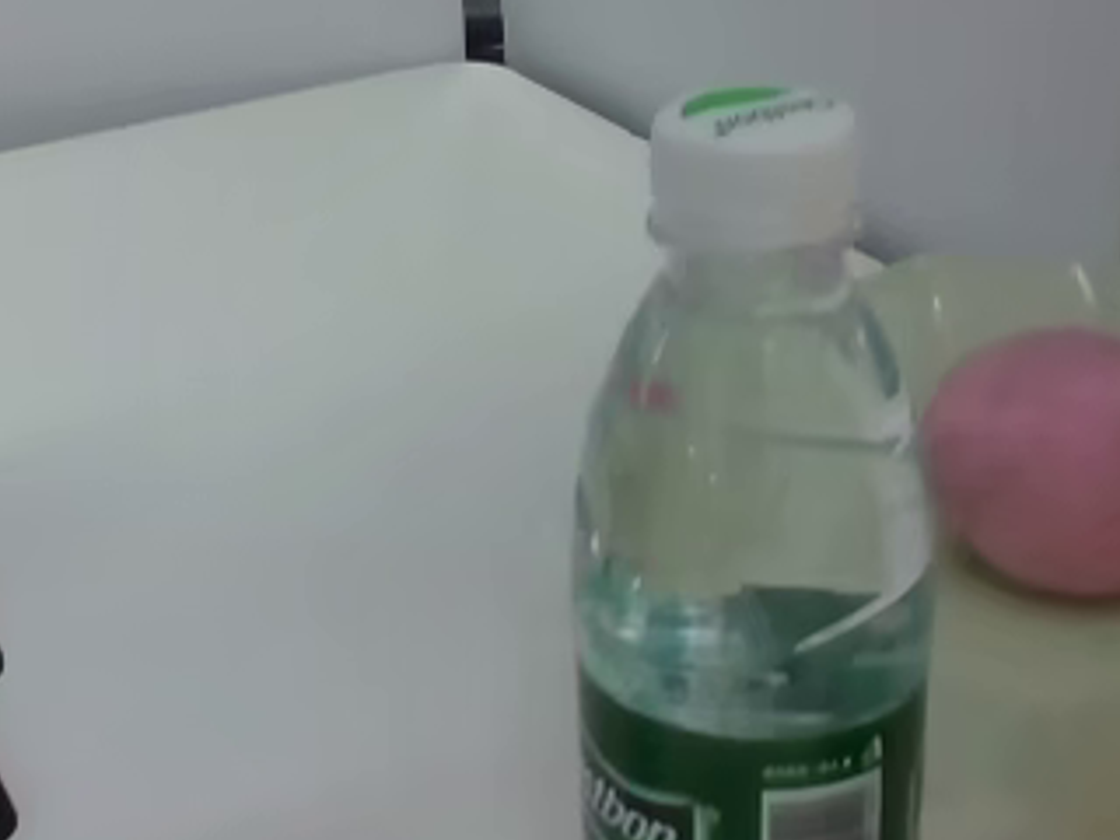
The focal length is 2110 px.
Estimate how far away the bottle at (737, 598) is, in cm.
34.0
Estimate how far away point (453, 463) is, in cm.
61.2
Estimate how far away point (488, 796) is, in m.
0.470
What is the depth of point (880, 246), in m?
0.733
